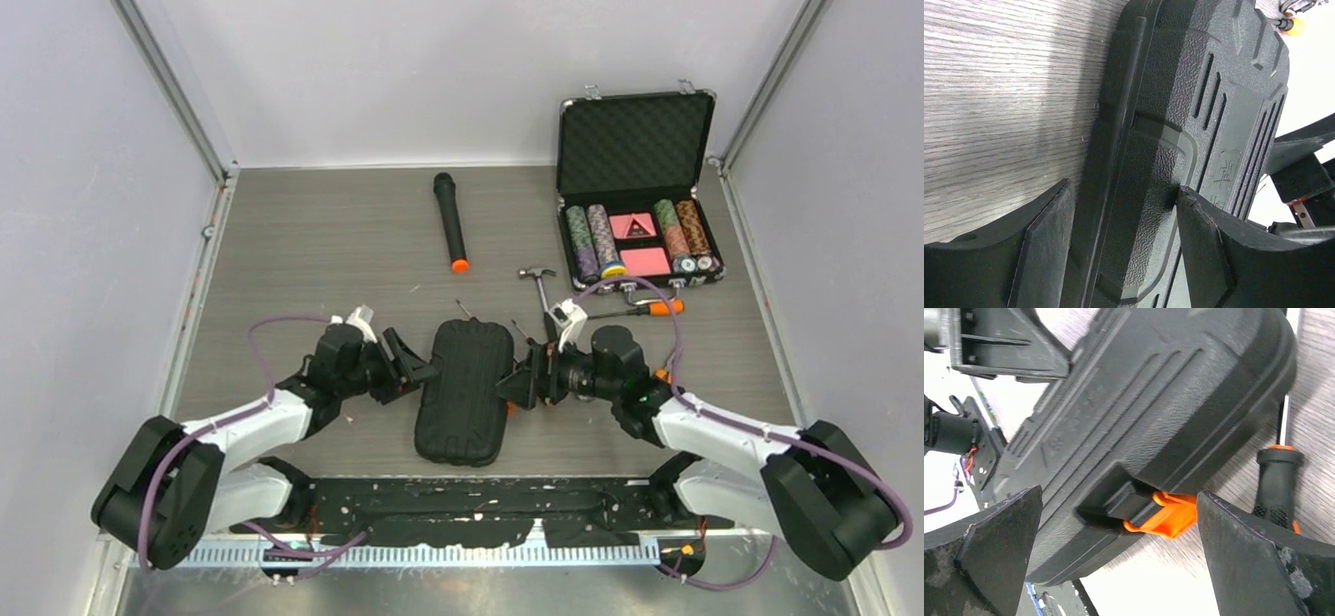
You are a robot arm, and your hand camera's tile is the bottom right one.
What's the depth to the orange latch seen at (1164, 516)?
18cm, roughly.
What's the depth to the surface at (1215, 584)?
12cm, roughly.
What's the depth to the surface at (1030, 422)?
24cm, roughly.
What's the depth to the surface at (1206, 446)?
15cm, roughly.
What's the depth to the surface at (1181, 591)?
20cm, roughly.
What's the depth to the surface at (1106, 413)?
17cm, roughly.
